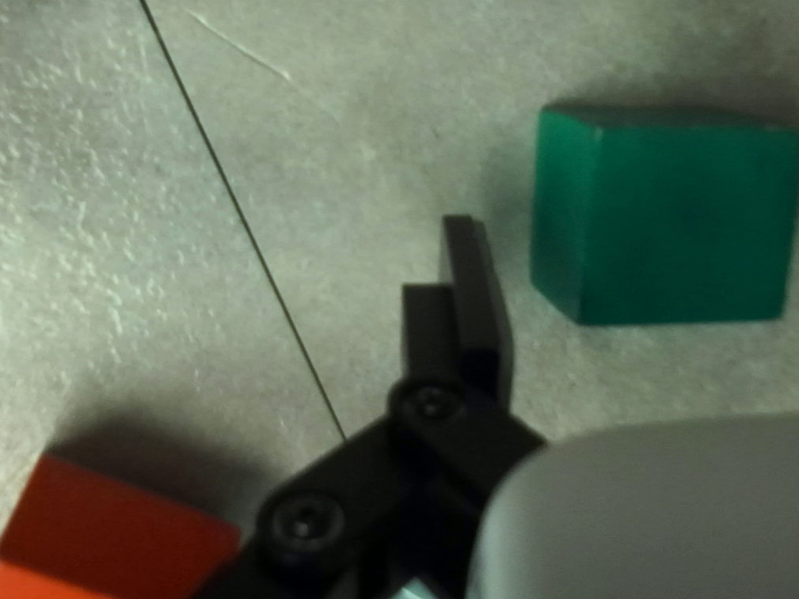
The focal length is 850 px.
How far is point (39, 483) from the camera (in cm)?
15.0
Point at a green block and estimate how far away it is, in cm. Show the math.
Location: (666, 201)
Edge pixels: (533, 213), (795, 222)
Apparent size = sqrt((795 - 533)^2 + (222 - 213)^2) = 262 px
Real size: about 4.7 cm
Depth = focal length * real size / apparent size = 850 * 4.7 / 262 = 15.2 cm
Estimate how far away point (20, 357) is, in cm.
16.5
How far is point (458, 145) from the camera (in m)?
0.169
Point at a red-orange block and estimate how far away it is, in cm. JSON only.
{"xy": [106, 555], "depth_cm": 14.6}
